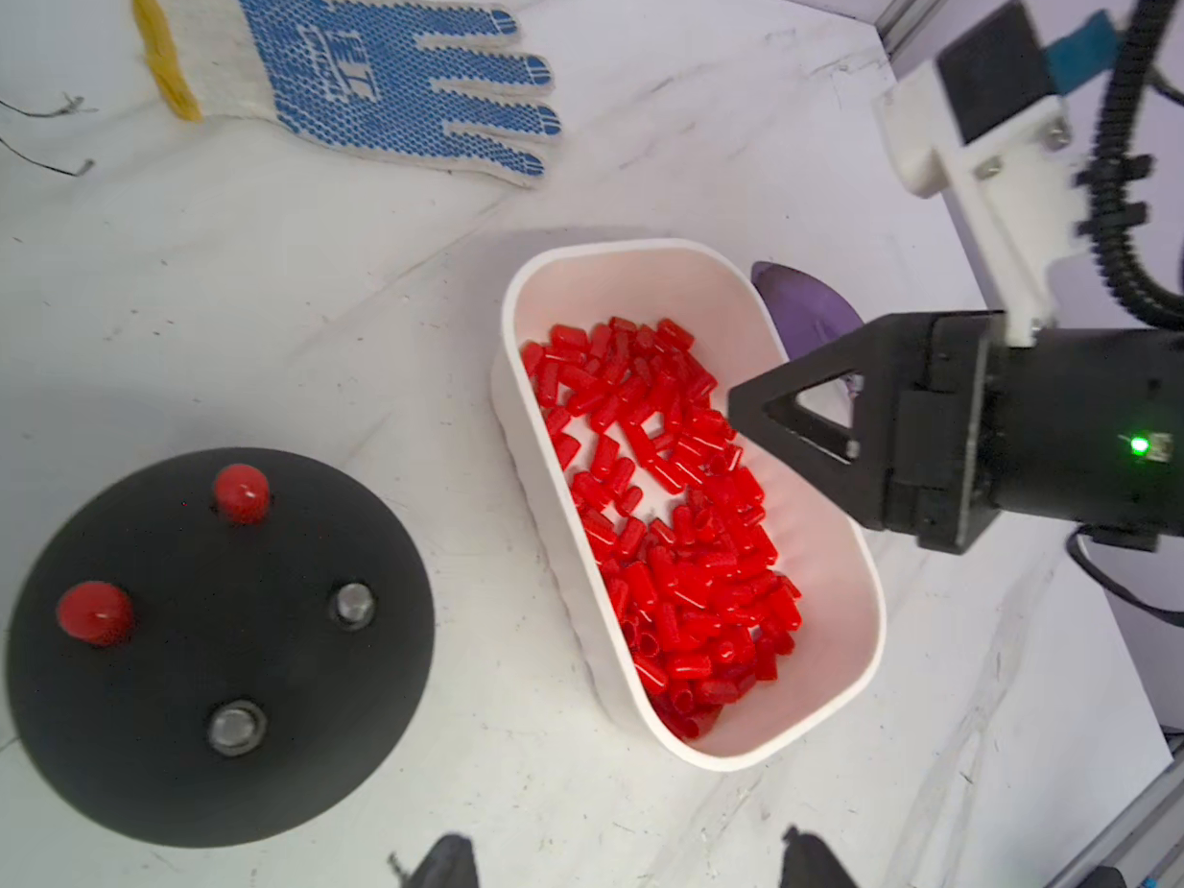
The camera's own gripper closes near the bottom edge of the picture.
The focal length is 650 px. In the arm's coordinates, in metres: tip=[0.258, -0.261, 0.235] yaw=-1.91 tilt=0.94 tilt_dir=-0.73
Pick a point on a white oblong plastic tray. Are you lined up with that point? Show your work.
White oblong plastic tray: pixel (651, 279)
Spot straight below the gripper: (401, 813)
Gap right in the picture ≈ 0.097 m
Gap up in the picture ≈ 0.262 m
Picture right, in the arm's axes = (cos(yaw), sin(yaw)) = (cos(-1.91), sin(-1.91)) = (-0.333, -0.943)
Picture up, in the arm's axes = (-sin(yaw), cos(yaw)) = (0.943, -0.333)
Move = gap right · picture right + gap up · picture up = 0.097 · (-0.333, -0.943) + 0.262 · (0.943, -0.333) = (0.215, -0.179) m
Target = tip + move = (0.258, -0.261) + (0.215, -0.179) = (0.473, -0.440) m
Distance to move = √(0.215² + (-0.179)²) = 0.280 m
Lined up (within 0.02 m)? 0.280 ≥ 0.02, so no
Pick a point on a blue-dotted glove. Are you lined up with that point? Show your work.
Blue-dotted glove: pixel (383, 79)
Spot straight below the gripper: (401, 813)
Gap right in the picture ≈ -0.058 m
Gap up in the picture ≈ 0.361 m
Picture right, in the arm's axes = (cos(yaw), sin(yaw)) = (cos(-1.91), sin(-1.91)) = (-0.333, -0.943)
Picture up, in the arm's axes = (-sin(yaw), cos(yaw)) = (0.943, -0.333)
Move = gap right · picture right + gap up · picture up = -0.058 · (-0.333, -0.943) + 0.361 · (0.943, -0.333) = (0.360, -0.066) m
Target = tip + move = (0.258, -0.261) + (0.360, -0.066) = (0.618, -0.327) m
Distance to move = √(0.360² + (-0.066)²) = 0.366 m
Lined up (within 0.02 m)? 0.366 ≥ 0.02, so no
